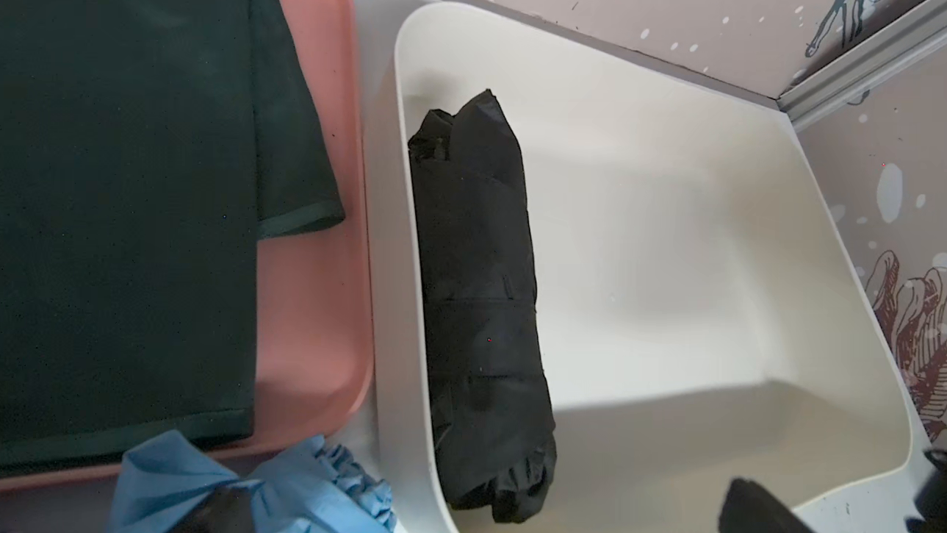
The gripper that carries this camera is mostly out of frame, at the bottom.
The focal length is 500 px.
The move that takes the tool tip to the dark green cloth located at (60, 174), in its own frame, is 0.17 metres left, 0.01 metres up and 0.12 metres forward.
